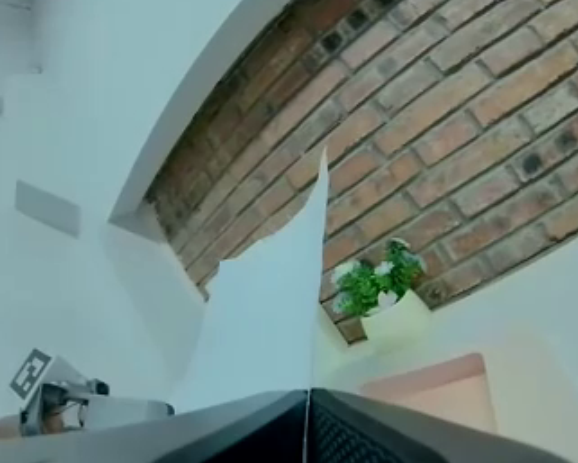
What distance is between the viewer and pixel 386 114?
47.1 centimetres

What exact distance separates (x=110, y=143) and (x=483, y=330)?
92.8cm

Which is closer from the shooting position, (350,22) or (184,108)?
(350,22)

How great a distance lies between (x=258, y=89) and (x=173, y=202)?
1.404ft

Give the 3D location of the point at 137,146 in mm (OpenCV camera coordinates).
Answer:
(-367, -209, 615)

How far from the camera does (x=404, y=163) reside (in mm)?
471

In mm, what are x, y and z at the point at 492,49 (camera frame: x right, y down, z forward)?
(338, -321, 351)

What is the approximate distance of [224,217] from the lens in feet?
2.358

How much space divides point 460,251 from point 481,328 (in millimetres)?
162

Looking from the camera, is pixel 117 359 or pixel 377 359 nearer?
pixel 377 359

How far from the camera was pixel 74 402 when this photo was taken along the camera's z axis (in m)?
0.179

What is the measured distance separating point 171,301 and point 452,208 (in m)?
0.769

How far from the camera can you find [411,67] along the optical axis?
0.430 metres

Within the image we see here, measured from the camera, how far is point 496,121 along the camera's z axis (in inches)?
14.76

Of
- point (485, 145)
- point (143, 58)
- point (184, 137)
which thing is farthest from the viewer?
point (184, 137)

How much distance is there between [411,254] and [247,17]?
1.790ft

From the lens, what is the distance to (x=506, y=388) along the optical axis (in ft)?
0.659

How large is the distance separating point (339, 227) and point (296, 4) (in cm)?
49.9

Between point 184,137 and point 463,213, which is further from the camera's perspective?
point 184,137

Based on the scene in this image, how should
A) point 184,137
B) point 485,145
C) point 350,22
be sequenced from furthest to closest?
point 184,137 > point 350,22 > point 485,145

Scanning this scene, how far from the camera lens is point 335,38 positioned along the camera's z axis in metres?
0.487

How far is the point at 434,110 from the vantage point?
42.5 cm

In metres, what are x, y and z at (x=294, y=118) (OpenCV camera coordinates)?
(0.009, -0.243, 0.566)
